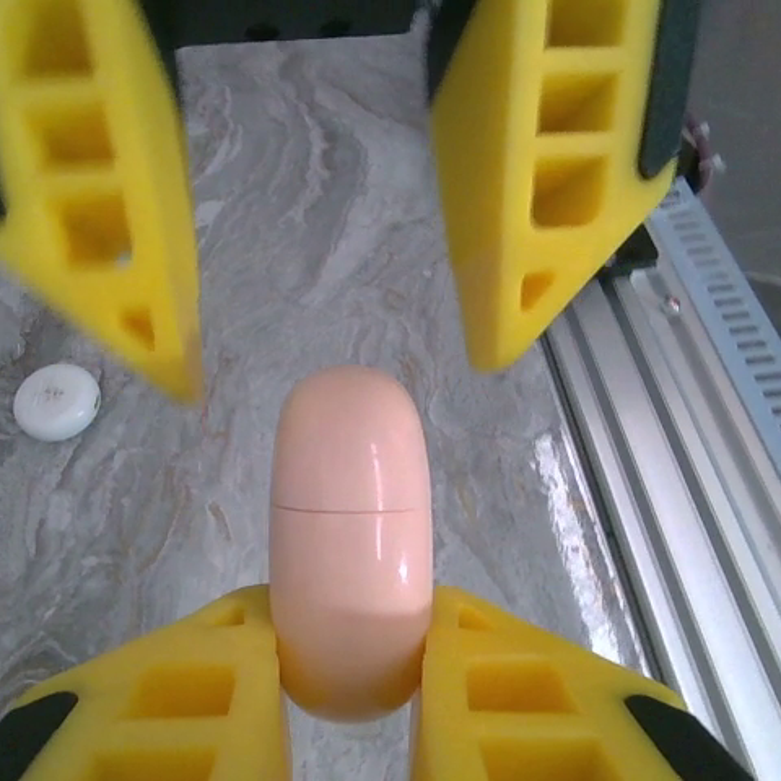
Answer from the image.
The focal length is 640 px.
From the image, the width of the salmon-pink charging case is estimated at 0.8 inches.
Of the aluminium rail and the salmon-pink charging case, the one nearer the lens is the salmon-pink charging case.
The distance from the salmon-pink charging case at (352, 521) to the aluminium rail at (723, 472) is 13.2 inches.
